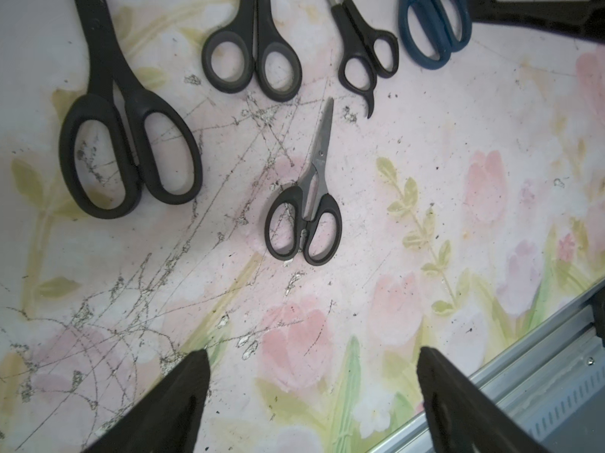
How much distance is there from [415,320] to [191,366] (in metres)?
0.204

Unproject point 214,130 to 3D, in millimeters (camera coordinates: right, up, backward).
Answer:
(-58, 60, -171)

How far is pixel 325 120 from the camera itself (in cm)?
18.9

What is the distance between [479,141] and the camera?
0.746 ft

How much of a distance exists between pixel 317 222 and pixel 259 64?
0.351 feet

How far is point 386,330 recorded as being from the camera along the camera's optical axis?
22.4 cm

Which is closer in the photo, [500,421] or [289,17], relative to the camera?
[500,421]

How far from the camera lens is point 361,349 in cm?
21.9

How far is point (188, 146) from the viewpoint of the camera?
0.551 ft

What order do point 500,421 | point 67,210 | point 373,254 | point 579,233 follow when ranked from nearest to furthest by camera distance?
1. point 500,421
2. point 67,210
3. point 373,254
4. point 579,233

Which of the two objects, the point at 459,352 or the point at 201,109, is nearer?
the point at 201,109

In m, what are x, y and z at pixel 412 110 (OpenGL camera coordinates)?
(0.092, 0.091, -0.207)

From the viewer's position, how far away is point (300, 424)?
0.695ft

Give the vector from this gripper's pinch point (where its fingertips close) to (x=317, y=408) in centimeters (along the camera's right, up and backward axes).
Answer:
(0.8, -9.3, -11.8)

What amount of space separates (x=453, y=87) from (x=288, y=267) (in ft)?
0.667

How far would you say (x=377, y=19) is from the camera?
0.191 meters

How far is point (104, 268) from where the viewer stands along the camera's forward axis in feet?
0.540

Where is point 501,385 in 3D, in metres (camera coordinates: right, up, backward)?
(0.213, -0.160, -0.267)

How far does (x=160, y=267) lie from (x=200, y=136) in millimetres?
85

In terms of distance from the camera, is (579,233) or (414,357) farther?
(579,233)

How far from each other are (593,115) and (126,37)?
0.438 m

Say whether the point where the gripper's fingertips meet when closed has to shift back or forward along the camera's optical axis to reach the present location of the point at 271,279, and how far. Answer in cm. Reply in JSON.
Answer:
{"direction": "forward", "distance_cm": 9.6}

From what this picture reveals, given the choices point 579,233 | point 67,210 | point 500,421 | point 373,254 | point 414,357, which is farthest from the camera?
point 579,233

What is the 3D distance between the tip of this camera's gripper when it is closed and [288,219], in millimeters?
109

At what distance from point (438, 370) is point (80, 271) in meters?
0.197

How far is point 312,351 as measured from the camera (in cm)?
20.7

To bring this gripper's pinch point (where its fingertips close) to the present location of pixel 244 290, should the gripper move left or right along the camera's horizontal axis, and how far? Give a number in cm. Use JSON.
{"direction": "left", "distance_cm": 4.6}
